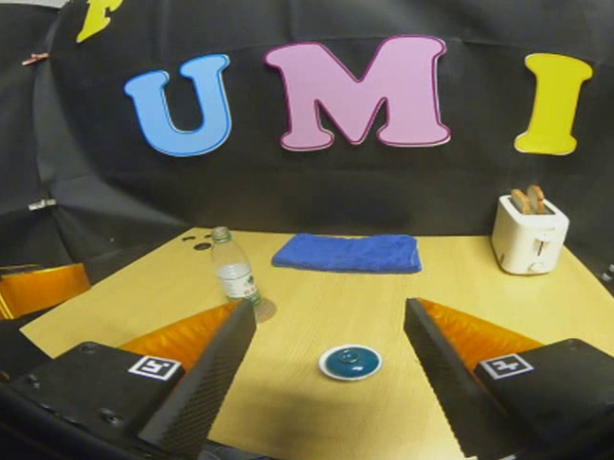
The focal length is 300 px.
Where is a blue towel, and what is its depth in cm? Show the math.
Location: (321, 253)
Edge pixels: (277, 252), (418, 254)
Span in pixels = sqrt((418 - 277)^2 + (254 - 252)^2) = 141 px
Physical span: about 35.3 cm
Depth = focal length * physical span / span in pixels = 300 * 35.3 / 141 = 75.1 cm
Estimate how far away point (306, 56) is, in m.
0.612
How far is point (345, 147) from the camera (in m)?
0.689
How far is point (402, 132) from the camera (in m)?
0.642
